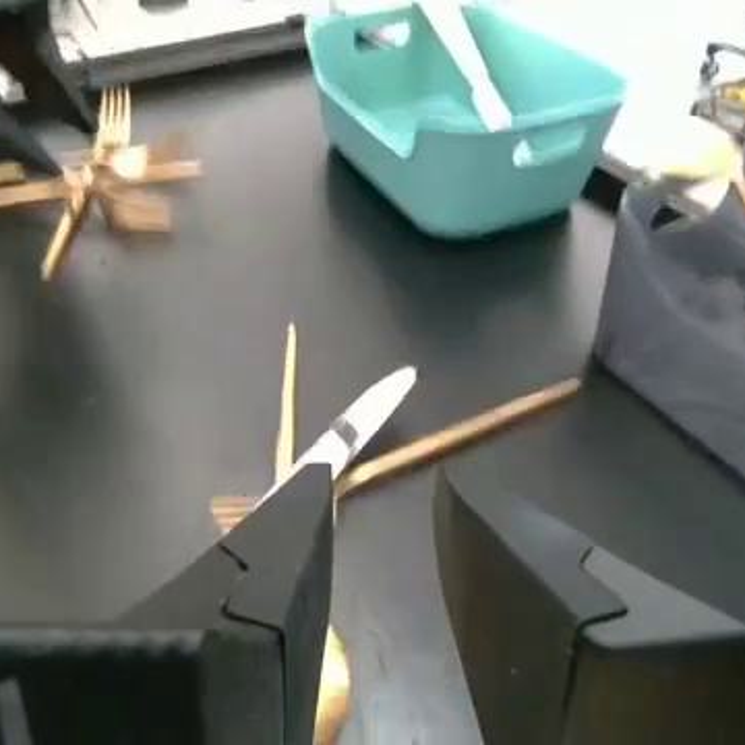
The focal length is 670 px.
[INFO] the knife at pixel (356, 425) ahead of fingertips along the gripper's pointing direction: 17 centimeters
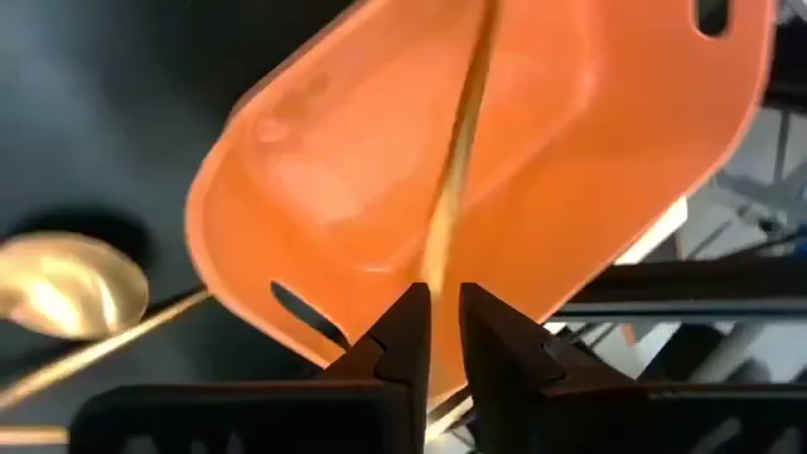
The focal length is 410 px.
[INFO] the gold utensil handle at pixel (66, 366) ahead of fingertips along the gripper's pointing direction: 5 centimeters
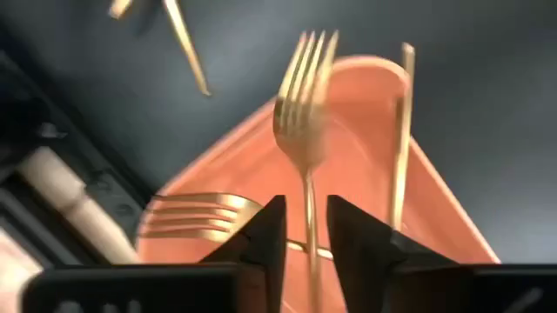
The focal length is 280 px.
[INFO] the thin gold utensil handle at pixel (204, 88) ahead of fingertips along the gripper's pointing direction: 10 centimeters
